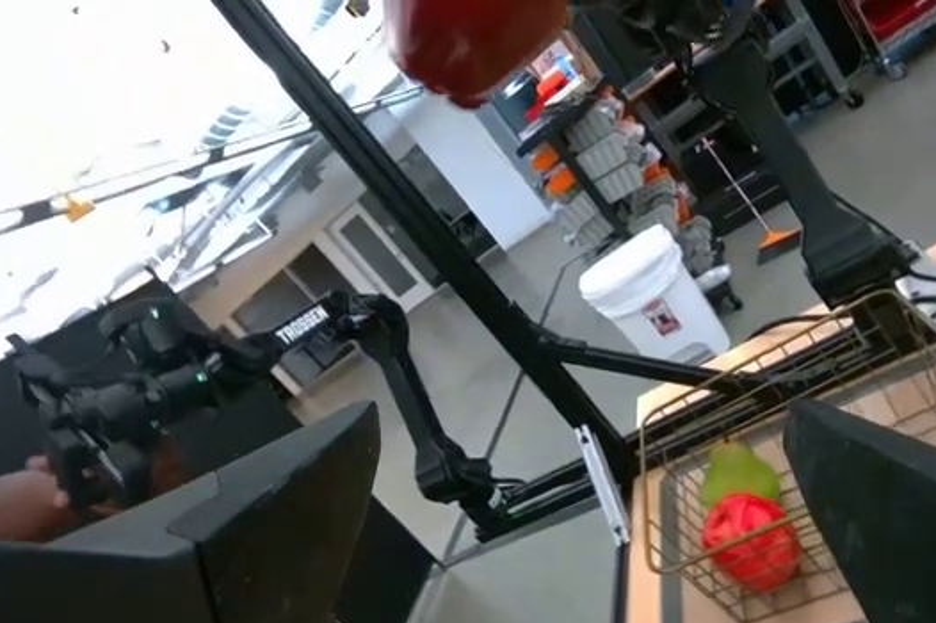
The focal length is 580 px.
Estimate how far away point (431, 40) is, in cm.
22.3
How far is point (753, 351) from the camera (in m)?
0.809
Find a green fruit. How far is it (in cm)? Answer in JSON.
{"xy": [739, 474], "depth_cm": 55.2}
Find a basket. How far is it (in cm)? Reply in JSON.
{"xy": [911, 383], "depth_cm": 58.7}
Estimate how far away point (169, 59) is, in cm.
327.4
